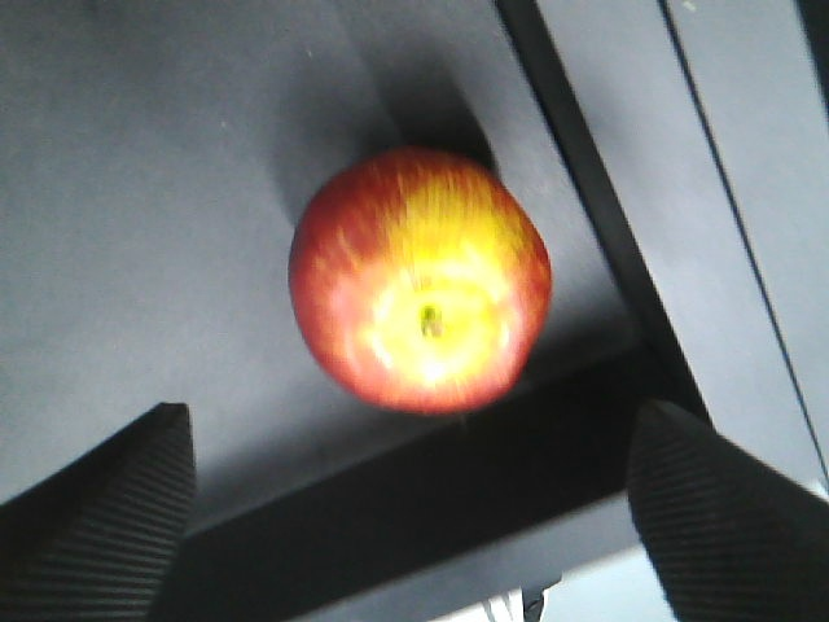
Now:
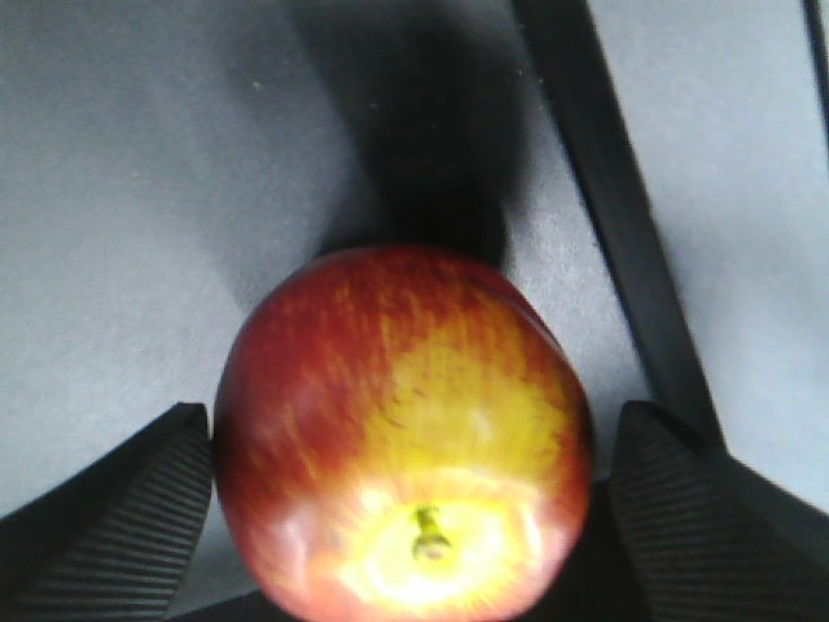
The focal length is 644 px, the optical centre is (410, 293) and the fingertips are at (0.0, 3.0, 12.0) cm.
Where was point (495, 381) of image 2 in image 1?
[471, 210]
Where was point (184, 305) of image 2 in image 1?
[255, 216]
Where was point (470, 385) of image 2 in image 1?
[455, 212]
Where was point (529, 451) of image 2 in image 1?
[495, 253]
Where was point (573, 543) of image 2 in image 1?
[530, 330]
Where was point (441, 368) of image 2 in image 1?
[436, 202]
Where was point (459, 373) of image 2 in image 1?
[447, 205]
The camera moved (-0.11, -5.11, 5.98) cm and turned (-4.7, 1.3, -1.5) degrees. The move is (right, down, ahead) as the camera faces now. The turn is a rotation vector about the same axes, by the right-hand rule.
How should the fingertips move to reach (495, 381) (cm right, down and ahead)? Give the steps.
In image 1: (471, 210)
Lens distortion: small
Corrected for the turn = (471, 210) rotated by (4.7, -1.3, 1.5) degrees = (460, 157)
Parallax in y = 157 - 381 = -224 px
Pixels from centre = 157 - 293 = -136 px
Depth = (focal length * move down - pixels from centre * move ahead) / parallax = (644 * (-5.11) - (-136) * 5.98) / (-224) = (-3290.84 - (-813.28)) / (-224) = -2477.56 / (-224) = 11.1 cm
Right of the camera = (x - centre x) * depth / focal length = (495 - 410) * 11.1 / 644 = 1.5 cm
Down from the camera = (y - centre y) * depth / focal length = (381 - 293) * 11.1 / 644 = 1.5 cm
Offset = (right, down, depth) - fingertips = (1.5, 1.5, 11.1) - (0.0, 3.0, 12.0) = (1.5, -1.5, -0.9) cm
Is that point where the fingertips would close? maybe
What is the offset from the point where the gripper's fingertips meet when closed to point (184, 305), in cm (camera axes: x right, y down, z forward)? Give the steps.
In image 1: (255, 216)
Lens distortion: small
Corrected for the turn = (255, 216) rotated by (4.7, -1.3, 1.5) degrees = (240, 157)
Parallax in y = 157 - 305 = -148 px
Pixels from centre = 157 - 293 = -136 px
Depth = (focal length * move down - pixels from centre * move ahead) / parallax = (644 * (-5.11) - (-136) * 5.98) / (-148) = (-3290.84 - (-813.28)) / (-148) = -2477.56 / (-148) = 16.7 cm
Right of the camera = (x - centre x) * depth / focal length = (184 - 410) * 16.7 / 644 = -5.9 cm
Down from the camera = (y - centre y) * depth / focal length = (305 - 293) * 16.7 / 644 = 0.3 cm
Offset = (right, down, depth) - fingertips = (-5.9, 0.3, 16.7) - (0.0, 3.0, 12.0) = (-5.9, -2.7, 4.7) cm
Is that point where the fingertips would close? no
